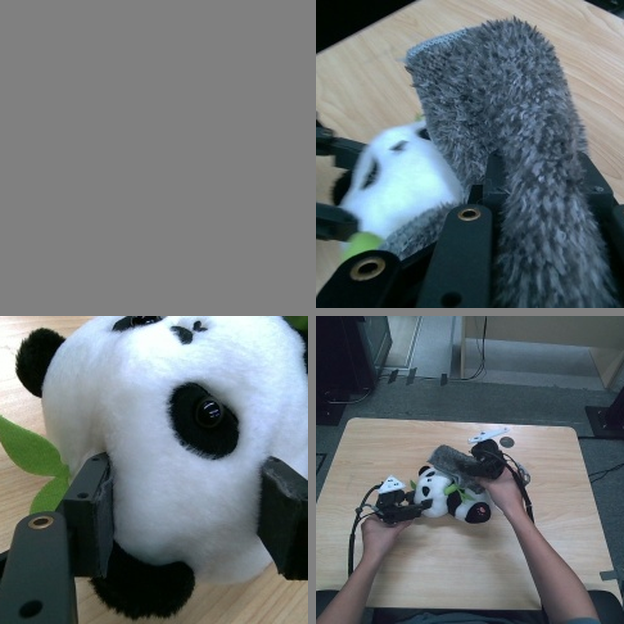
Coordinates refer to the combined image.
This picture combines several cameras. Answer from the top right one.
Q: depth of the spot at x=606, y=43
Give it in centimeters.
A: It's roughly 31.9 centimeters from the lens.
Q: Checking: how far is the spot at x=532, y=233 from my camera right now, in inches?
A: Roughly 2.6 inches.
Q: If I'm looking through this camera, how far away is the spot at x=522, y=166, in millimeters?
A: Roughly 81 millimeters.
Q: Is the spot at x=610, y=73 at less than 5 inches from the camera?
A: no
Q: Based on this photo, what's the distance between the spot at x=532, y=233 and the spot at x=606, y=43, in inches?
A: Approximately 13.1 inches.
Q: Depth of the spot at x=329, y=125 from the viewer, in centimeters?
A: Roughly 34.4 centimeters from the viewpoint.
